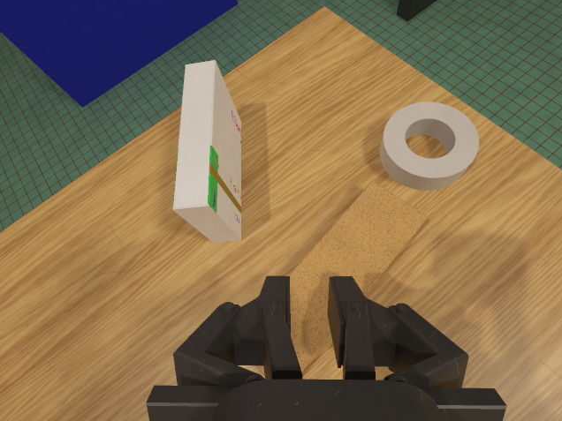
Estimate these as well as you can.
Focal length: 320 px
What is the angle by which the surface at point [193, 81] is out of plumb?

90°.

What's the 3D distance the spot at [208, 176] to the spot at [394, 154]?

0.12 m.

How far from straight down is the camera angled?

23°.

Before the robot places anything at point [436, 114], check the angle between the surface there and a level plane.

1°.

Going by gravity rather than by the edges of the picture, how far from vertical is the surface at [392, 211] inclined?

90°.

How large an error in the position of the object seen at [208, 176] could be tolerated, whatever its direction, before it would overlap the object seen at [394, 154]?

0.11 m.

